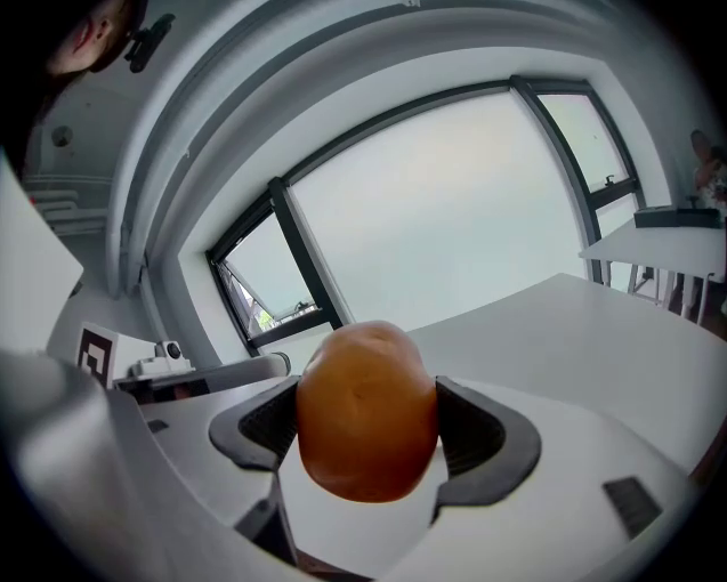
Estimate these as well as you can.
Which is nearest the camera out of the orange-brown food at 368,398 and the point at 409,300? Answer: orange-brown food at 368,398
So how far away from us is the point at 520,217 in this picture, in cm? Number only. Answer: 69.5
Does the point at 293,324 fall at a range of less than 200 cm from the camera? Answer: Yes.
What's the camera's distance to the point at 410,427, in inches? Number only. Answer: 2.7
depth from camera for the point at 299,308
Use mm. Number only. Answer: 1173
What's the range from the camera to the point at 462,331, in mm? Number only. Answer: 443
